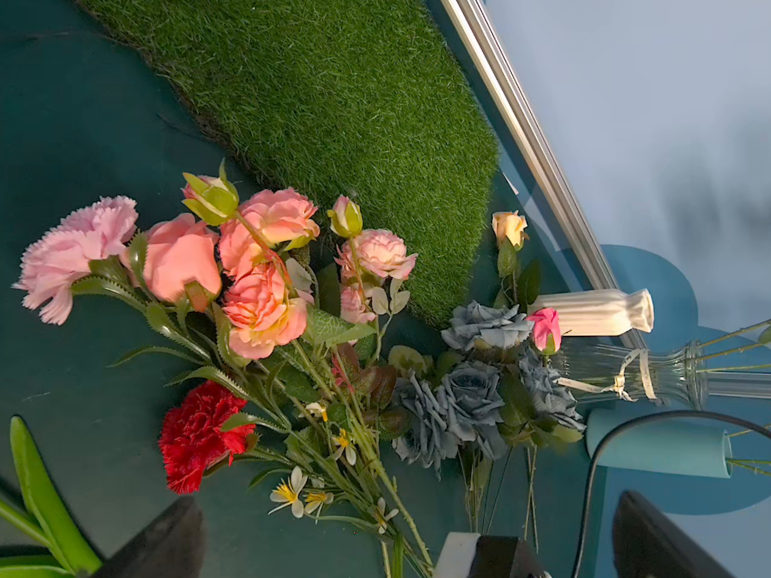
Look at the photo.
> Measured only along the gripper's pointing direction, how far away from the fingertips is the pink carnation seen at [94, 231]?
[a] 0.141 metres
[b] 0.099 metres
a
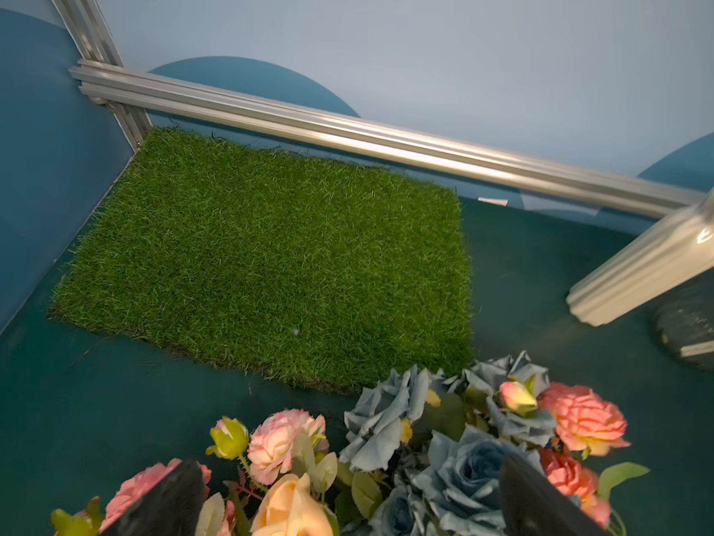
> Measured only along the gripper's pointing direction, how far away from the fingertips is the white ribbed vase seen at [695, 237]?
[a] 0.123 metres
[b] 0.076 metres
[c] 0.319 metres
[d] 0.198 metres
d
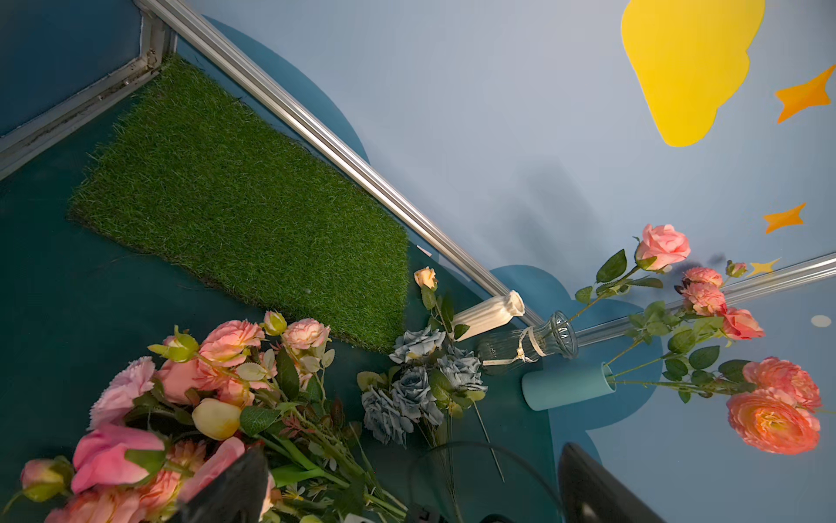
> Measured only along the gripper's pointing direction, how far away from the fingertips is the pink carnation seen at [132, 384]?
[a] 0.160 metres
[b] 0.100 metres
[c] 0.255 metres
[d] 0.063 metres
b
